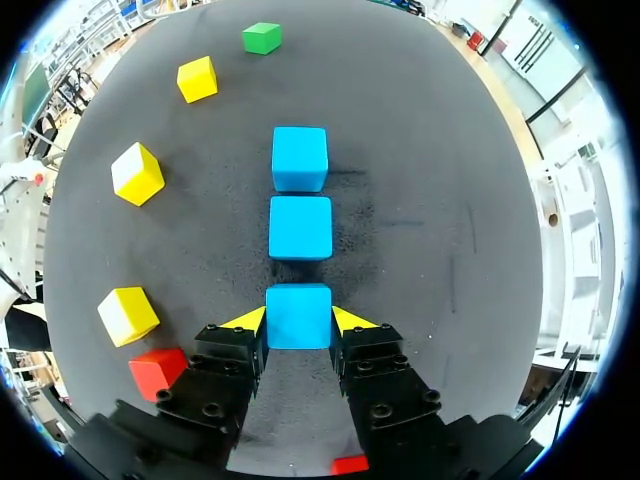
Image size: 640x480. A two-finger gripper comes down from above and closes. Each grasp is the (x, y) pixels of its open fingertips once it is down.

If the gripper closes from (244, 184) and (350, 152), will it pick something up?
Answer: Yes

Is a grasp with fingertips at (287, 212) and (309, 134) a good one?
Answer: No

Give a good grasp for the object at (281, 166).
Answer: [[258, 166], [340, 167]]

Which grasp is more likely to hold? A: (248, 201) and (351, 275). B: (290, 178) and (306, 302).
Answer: A

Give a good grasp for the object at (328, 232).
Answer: [[255, 233], [345, 235]]

